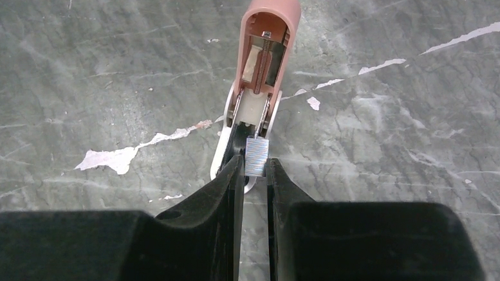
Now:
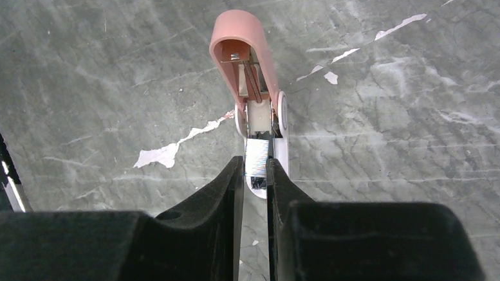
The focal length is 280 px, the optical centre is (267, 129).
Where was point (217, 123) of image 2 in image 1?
[186, 131]
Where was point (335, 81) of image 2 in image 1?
[317, 107]
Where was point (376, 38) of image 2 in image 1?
[359, 73]
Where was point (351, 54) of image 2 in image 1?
[335, 83]
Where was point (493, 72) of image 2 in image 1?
[455, 121]
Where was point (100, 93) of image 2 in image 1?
[48, 77]
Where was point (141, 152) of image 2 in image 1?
[89, 152]
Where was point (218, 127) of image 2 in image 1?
[187, 136]
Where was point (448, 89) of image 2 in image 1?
[417, 130]
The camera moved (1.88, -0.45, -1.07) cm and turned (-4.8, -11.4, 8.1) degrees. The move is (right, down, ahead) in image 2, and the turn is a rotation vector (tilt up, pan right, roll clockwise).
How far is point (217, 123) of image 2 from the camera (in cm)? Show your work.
Same point in image 1: (186, 131)
Lens distortion: small
With the camera's turn undone = (186, 131) rotated by (4.8, 11.4, -8.1) degrees = (243, 115)
Parallax in x = 243 - 217 = 26 px
Pixels from centre = 243 - 267 = -24 px
Depth = (focal length * move right - pixels from centre * move ahead) / parallax = (280 * 1.88 - (-24) * (-1.07)) / 26 = (526.4 - 25.68) / 26 = 500.72 / 26 = 19.3 cm
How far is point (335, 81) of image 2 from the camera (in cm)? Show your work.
Same point in image 1: (317, 107)
Lens distortion: small
With the camera's turn undone = (317, 107) rotated by (4.8, 11.4, -8.1) degrees = (373, 70)
Parallax in x = 373 - 335 = 38 px
Pixels from centre = 373 - 267 = 106 px
Depth = (focal length * move right - pixels from centre * move ahead) / parallax = (280 * 1.88 - 106 * (-1.07)) / 38 = (526.4 - (-113.42)) / 38 = 639.82 / 38 = 16.8 cm
